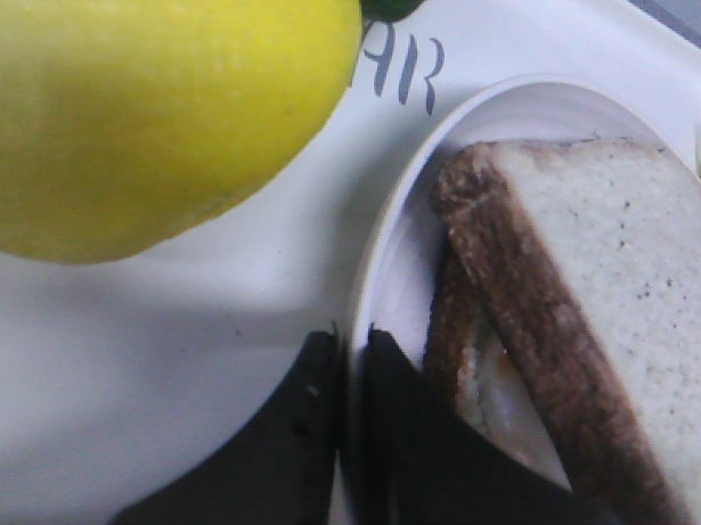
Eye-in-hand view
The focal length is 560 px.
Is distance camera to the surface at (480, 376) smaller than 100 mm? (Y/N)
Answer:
N.
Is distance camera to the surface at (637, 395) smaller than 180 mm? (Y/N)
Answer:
Y.
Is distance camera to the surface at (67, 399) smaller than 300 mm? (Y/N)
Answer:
Y.
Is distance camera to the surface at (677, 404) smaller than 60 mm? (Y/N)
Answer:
N.
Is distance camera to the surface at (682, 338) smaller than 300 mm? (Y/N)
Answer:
Y.
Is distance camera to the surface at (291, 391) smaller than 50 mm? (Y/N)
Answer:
N.
